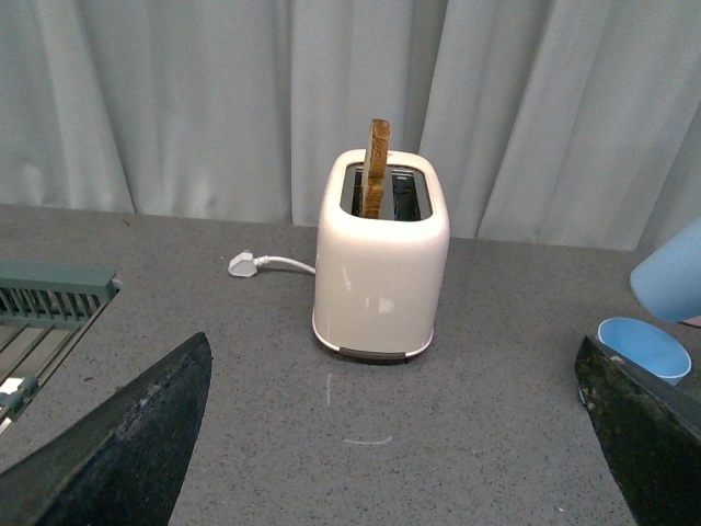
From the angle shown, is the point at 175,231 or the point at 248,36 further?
the point at 175,231

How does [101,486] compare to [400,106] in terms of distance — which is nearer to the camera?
[101,486]

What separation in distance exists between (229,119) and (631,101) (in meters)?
0.563

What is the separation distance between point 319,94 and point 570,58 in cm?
32.9

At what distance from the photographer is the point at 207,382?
0.098m

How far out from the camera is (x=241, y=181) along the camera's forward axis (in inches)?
27.64

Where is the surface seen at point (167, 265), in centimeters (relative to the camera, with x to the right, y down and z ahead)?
(-25.8, -0.5, 61.5)

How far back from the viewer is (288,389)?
0.442 m

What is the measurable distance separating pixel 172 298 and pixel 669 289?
53.7 cm

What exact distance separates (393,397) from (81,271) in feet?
1.468

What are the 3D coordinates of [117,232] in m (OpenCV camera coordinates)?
(-0.368, -0.058, 0.688)

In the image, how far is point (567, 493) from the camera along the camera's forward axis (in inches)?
14.47

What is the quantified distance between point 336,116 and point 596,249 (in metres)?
0.477

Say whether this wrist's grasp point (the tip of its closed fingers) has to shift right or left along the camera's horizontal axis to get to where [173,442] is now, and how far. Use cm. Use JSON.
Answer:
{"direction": "left", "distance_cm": 4.2}

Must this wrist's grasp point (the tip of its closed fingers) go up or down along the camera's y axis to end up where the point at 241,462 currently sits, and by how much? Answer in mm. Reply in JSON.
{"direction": "down", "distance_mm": 145}

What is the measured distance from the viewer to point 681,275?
0.372m

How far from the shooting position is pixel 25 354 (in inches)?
20.78

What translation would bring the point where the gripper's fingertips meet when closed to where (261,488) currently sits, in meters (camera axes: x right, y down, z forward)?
(-0.082, 0.158, 0.255)

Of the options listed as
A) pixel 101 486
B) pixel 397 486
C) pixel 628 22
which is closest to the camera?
pixel 101 486

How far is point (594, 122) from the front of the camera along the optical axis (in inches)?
23.97

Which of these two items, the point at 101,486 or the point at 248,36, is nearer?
the point at 101,486

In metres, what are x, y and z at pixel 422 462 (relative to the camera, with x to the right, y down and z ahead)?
(0.064, 0.171, 0.384)

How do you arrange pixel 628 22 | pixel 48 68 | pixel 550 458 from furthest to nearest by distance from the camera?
pixel 48 68 > pixel 628 22 > pixel 550 458

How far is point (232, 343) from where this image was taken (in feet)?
1.614

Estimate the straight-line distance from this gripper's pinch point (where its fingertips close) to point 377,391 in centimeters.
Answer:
36.1

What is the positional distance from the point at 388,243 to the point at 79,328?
0.462 m

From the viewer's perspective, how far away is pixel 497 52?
1.861 ft
